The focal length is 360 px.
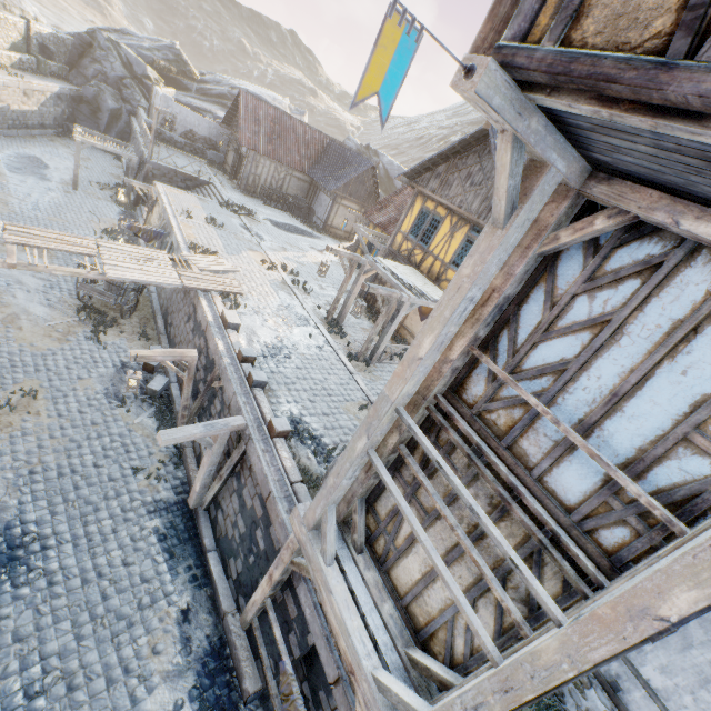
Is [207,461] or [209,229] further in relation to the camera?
[209,229]

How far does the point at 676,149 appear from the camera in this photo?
2164 mm

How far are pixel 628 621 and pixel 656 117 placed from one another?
3178mm

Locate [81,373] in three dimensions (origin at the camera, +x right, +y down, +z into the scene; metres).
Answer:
(-8.77, 0.59, 11.39)

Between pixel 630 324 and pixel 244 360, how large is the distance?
856cm

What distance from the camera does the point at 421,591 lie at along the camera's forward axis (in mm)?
5059

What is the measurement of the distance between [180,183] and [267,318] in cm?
1760

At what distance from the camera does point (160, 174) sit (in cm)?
2325

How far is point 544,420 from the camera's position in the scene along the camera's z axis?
3908 millimetres

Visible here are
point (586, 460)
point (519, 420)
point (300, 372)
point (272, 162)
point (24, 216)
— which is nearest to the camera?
point (586, 460)

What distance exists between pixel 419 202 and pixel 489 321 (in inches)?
537

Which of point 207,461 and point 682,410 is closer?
point 682,410

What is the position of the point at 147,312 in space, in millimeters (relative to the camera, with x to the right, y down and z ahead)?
(-9013, -1851, 15383)

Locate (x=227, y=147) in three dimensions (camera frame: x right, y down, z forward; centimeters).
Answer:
(-967, -1569, 2678)

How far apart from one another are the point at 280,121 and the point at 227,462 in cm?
2743

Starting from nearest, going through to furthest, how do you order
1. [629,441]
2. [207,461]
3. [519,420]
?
1. [629,441]
2. [519,420]
3. [207,461]

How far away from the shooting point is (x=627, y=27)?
6.24ft

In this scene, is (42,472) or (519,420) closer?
(519,420)

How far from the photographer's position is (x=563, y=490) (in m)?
3.72

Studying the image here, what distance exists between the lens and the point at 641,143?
2.34m

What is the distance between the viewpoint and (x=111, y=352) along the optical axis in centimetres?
1266

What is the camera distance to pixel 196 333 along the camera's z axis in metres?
12.1

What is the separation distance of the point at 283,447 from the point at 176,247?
11066 mm
